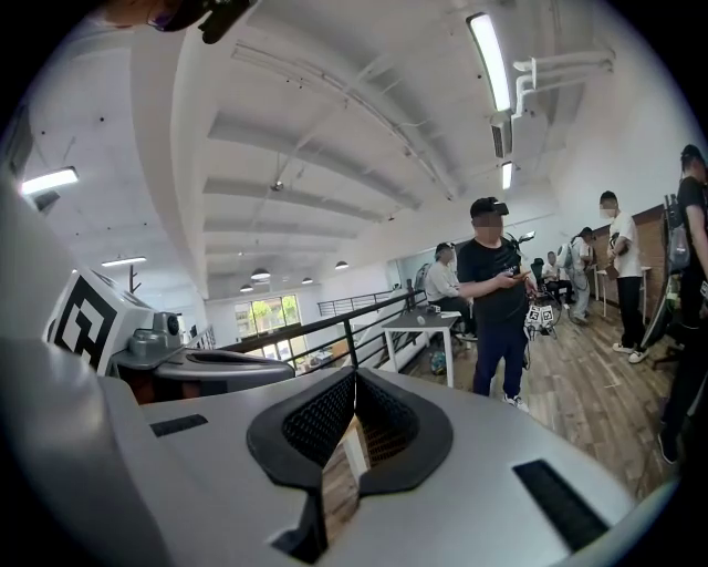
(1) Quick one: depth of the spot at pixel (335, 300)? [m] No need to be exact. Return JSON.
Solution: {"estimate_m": 6.34}
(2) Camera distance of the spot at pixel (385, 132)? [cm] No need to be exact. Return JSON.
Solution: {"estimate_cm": 199}
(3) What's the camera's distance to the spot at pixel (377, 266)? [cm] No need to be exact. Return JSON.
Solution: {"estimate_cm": 611}
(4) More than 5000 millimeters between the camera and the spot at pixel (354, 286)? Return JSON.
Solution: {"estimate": true}
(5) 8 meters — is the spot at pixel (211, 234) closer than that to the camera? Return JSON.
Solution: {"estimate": true}
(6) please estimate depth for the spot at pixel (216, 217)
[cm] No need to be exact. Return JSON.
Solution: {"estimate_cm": 317}
